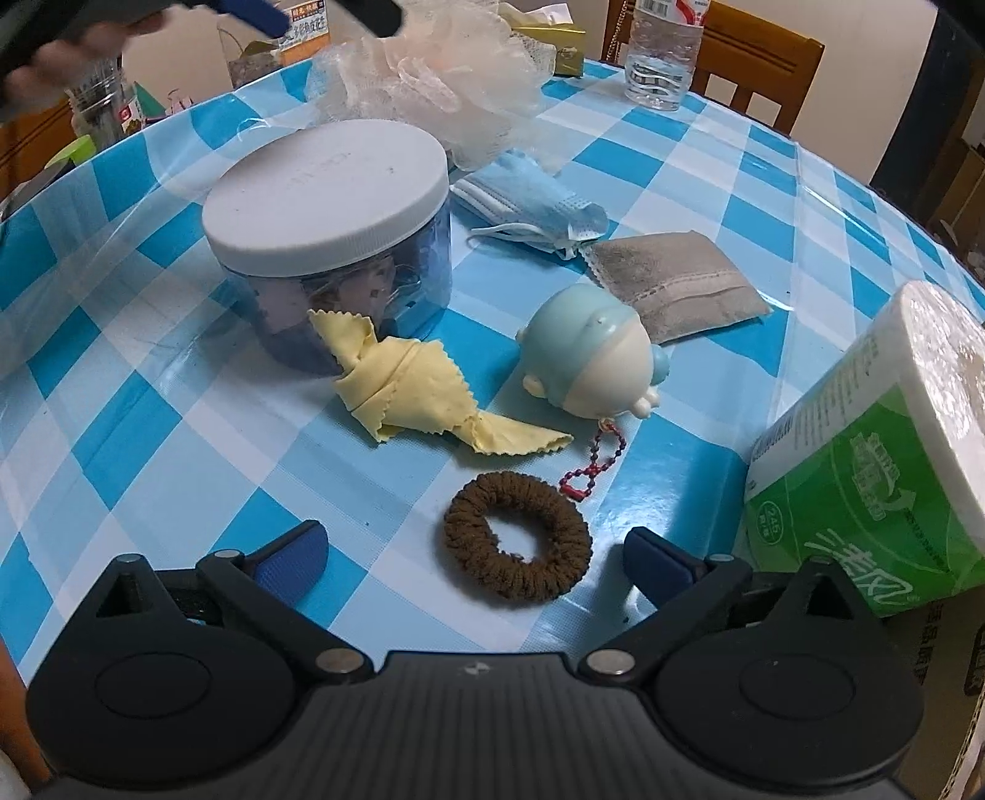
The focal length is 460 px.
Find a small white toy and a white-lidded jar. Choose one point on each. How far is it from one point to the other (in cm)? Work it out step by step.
Small white toy: at (590, 357), depth ≈ 14.6 cm
White-lidded jar: at (333, 218), depth ≈ 13.2 cm
Gap across the image ≈ 9.5 cm
Depth gap = 14.6 - 13.2 = 1.4 cm
Distance = √(gap across the image² + depth gap²) = √(9.5² + 1.4²) = 9.6 cm
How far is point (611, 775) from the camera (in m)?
0.036
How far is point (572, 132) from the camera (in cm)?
30.5
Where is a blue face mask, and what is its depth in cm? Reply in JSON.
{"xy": [528, 207], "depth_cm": 20.6}
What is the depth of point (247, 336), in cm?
19.6
